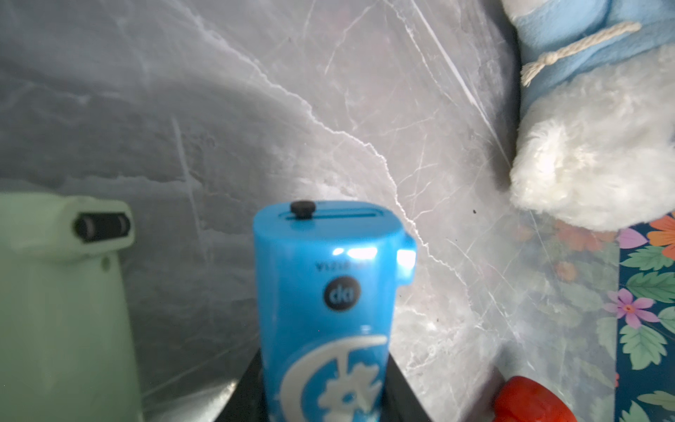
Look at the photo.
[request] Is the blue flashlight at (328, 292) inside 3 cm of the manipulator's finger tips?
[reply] nope
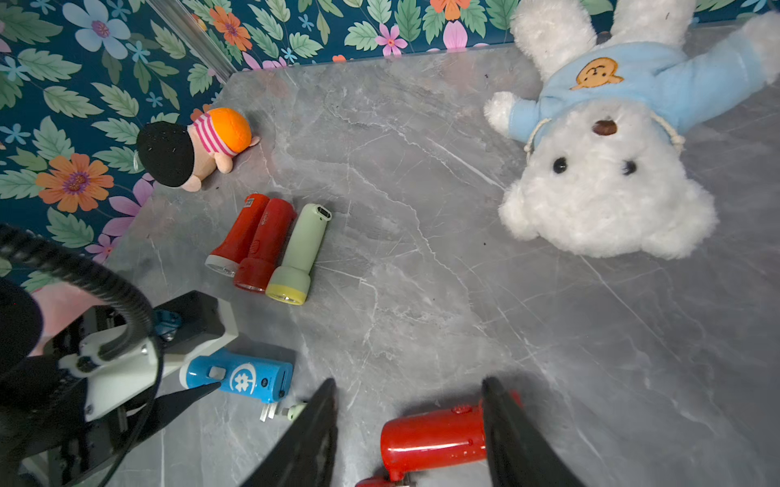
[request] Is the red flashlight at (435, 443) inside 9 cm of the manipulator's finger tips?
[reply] nope
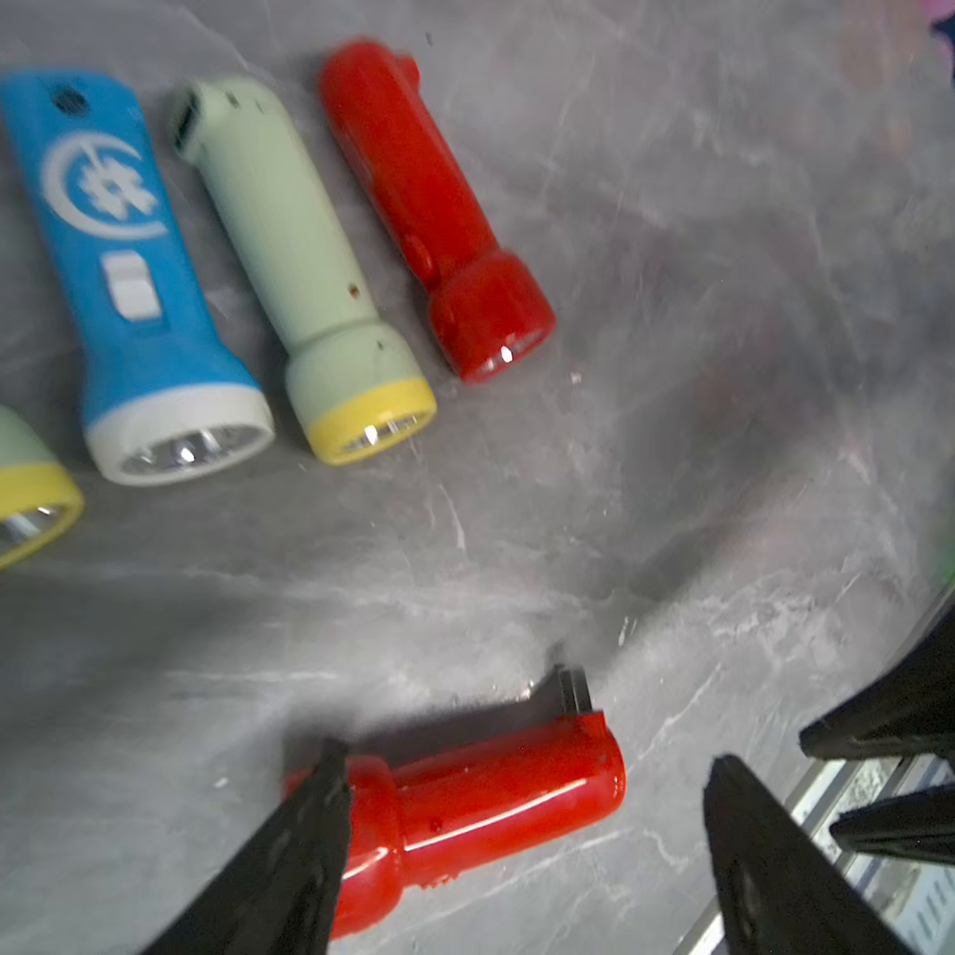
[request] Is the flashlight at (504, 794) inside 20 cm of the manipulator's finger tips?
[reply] yep
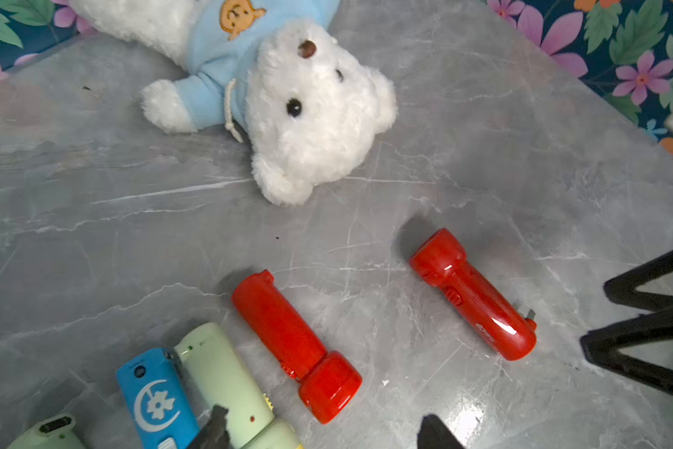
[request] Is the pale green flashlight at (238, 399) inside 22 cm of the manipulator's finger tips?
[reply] yep
